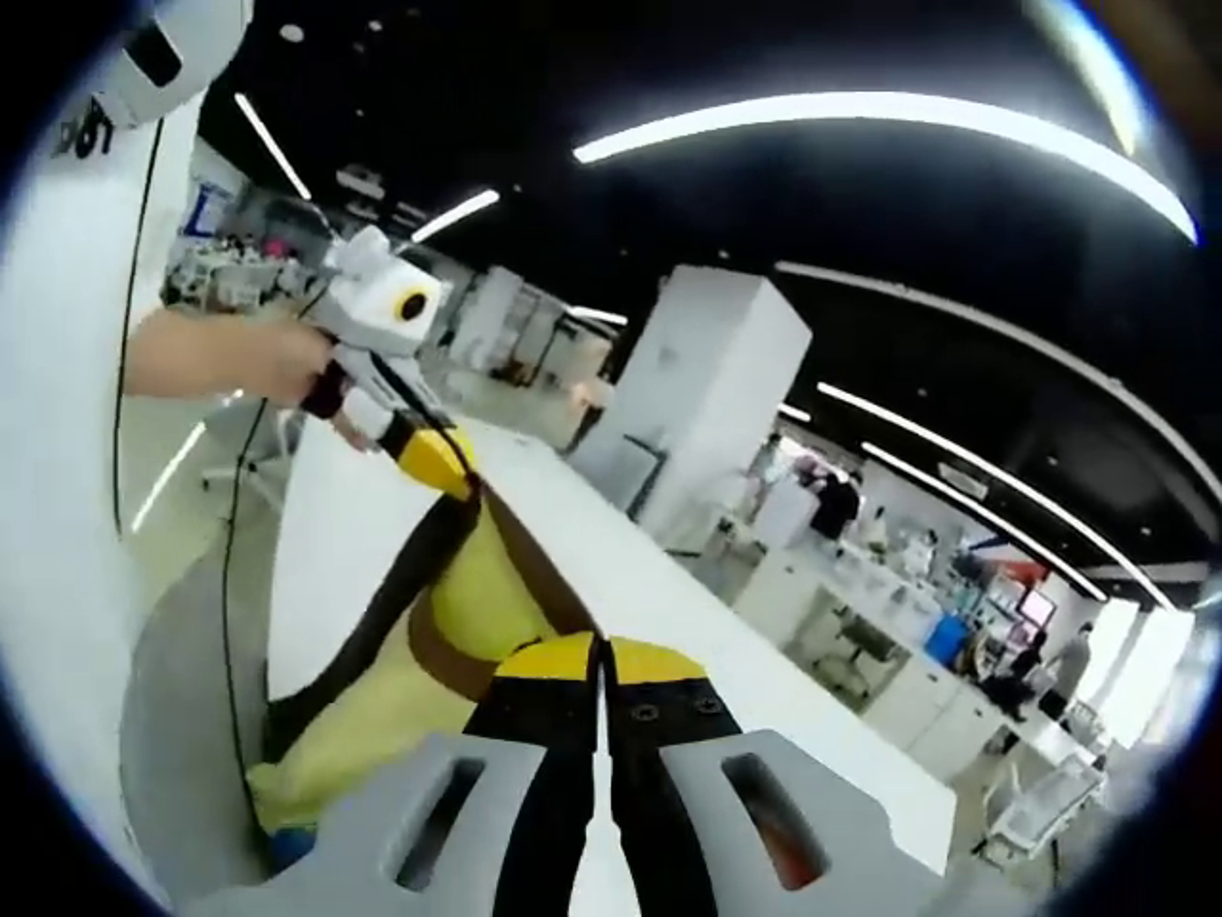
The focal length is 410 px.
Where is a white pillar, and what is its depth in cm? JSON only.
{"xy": [711, 371], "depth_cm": 304.7}
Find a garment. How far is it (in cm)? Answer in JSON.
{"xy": [837, 497], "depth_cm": 406.8}
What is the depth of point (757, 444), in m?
3.595
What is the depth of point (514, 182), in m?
3.500
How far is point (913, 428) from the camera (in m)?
4.155
